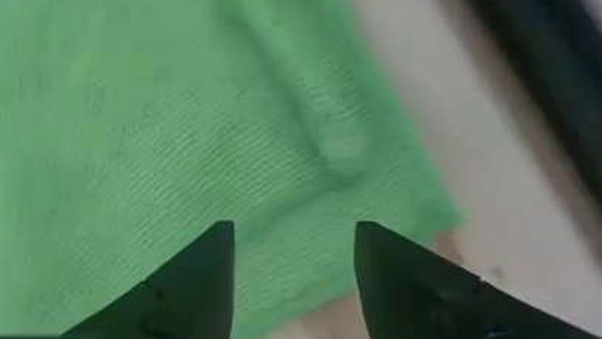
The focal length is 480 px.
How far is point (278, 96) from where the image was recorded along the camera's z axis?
15.3 centimetres

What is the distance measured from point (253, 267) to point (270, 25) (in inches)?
3.06

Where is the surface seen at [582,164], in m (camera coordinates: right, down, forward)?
(0.085, -0.002, 0.156)

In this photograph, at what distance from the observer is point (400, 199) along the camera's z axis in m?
0.157

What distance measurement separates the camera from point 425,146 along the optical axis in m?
0.156

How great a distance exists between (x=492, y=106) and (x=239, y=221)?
8.8 centimetres

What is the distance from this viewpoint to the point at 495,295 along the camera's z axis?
0.073 meters

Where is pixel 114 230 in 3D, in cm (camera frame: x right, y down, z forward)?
(-6.1, 2.0, 15.1)

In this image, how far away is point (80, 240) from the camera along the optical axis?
151 millimetres

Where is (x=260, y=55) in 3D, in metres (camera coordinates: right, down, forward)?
(-0.013, -0.036, 0.152)

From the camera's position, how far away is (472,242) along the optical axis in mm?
159

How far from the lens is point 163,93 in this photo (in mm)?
150

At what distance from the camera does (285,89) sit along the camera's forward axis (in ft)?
0.501

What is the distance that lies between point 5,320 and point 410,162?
143 millimetres

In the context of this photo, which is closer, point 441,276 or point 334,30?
point 441,276

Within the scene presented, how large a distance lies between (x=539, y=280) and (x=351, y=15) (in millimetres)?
103

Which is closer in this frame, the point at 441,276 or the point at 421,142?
the point at 441,276

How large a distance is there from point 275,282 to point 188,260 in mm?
77

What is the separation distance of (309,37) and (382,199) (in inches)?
2.23

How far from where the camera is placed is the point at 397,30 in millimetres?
154
